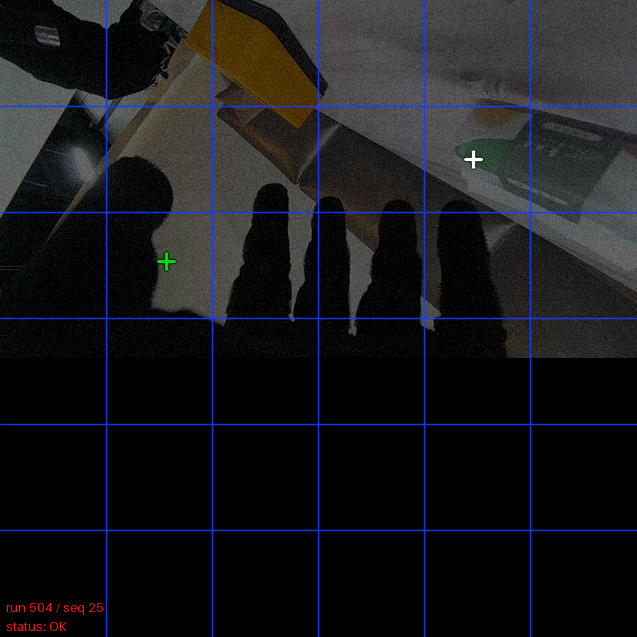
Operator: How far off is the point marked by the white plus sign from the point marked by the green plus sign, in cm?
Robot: 79.0
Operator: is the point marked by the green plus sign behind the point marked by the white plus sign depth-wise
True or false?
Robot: true
